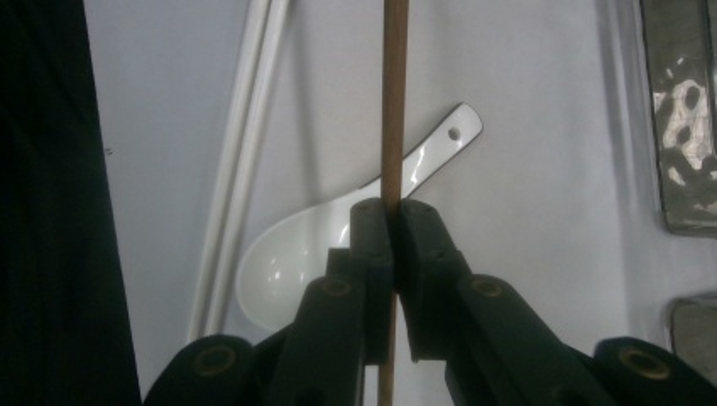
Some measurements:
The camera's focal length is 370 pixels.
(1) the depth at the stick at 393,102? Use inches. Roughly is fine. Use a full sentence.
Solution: The camera is separated from the stick at 393,102 by 4 in.
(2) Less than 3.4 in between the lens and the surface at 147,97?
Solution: No
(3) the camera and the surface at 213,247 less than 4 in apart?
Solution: No
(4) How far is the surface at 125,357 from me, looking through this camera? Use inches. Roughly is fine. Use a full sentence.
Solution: The z-distance from the camera to the surface at 125,357 is 7 in.
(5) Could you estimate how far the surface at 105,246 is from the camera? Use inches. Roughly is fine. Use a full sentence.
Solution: From the lens, the surface at 105,246 is about 7 in away.
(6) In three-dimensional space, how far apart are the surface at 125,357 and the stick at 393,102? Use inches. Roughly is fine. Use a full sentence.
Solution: As the crow flies, the surface at 125,357 to the stick at 393,102 is 7 in.
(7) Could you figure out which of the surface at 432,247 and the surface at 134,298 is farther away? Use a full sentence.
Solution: Of the surface at 432,247 and the surface at 134,298, the one sitting further away is the surface at 134,298.
